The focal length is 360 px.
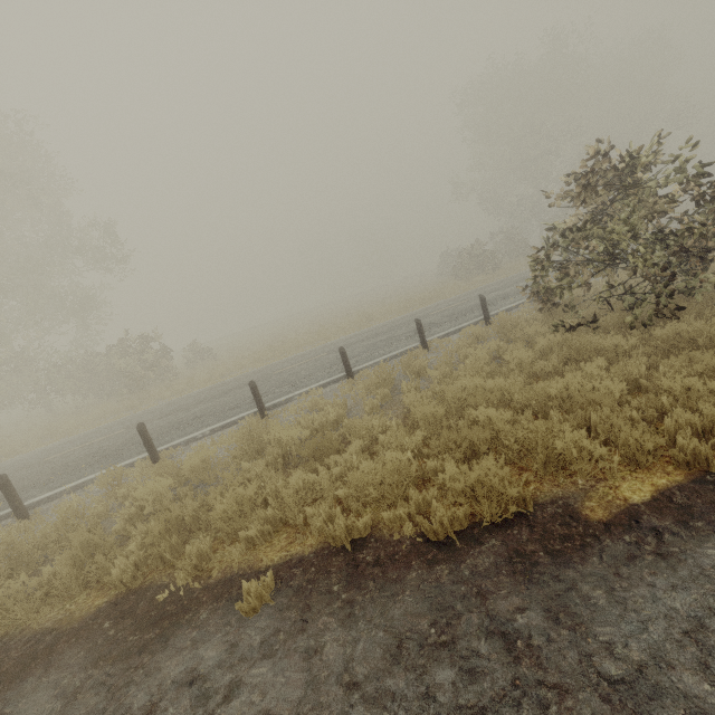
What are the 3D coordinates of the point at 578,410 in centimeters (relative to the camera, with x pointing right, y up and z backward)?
(304, -73, -493)

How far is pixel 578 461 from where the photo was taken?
13.3ft

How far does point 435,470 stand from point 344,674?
2.46m

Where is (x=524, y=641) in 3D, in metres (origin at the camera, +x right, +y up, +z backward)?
(1.27, -2.16, -2.71)

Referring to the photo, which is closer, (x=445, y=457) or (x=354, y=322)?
(x=445, y=457)

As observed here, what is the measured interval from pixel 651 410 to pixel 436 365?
4.61 metres

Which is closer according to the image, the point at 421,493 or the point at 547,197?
the point at 421,493

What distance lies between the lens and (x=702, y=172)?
5887 millimetres

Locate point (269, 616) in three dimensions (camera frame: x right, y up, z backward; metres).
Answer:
(-0.88, -2.61, -3.61)

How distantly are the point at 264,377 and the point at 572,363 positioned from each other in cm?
1012

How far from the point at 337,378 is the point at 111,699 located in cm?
792

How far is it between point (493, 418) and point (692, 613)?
2.71m

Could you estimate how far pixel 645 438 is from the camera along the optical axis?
3727 millimetres

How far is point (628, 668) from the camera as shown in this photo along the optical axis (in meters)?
2.38

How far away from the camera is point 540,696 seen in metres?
2.39

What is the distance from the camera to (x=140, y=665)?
3.50m

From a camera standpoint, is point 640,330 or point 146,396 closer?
point 640,330

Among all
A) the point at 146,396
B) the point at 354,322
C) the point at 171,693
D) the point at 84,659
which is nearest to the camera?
the point at 171,693

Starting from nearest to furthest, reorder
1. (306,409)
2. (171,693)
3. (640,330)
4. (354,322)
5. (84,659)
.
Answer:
(171,693), (84,659), (640,330), (306,409), (354,322)

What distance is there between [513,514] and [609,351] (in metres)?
4.40

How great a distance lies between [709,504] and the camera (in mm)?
3320

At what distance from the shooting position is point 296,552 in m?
4.33
